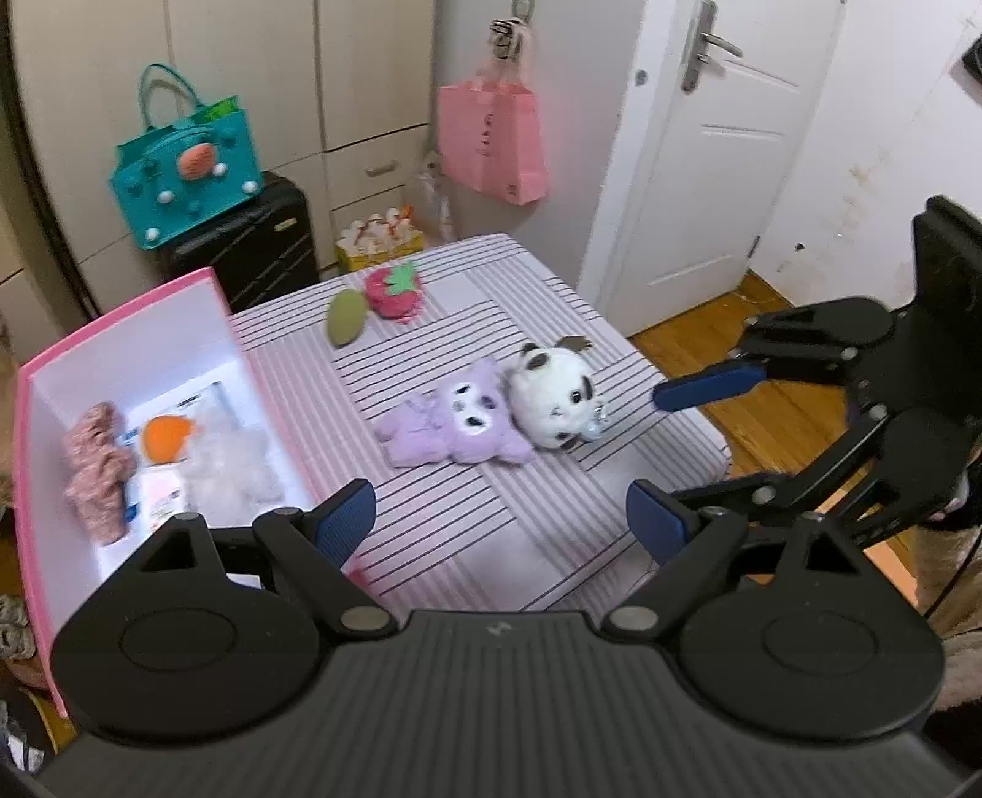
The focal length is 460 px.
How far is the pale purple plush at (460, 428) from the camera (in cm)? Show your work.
True span ≈ 9.7 cm
Endpoints: (388, 459), (508, 409)
Apparent span = √((508 − 388)² + (459 − 409)²) = 130 px
Depth = focal length × true span / apparent span = 460 × 9.7 / 130 = 34.3 cm
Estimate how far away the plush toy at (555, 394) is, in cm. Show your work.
True span ≈ 6.3 cm
Endpoints: (510, 406), (593, 385)
Apparent span = √((593 − 510)² + (406 − 385)²) = 86 px
Depth = focal length × true span / apparent span = 460 × 6.3 / 86 = 33.7 cm
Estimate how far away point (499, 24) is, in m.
0.76
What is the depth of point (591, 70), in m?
0.72
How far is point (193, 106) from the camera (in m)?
0.68
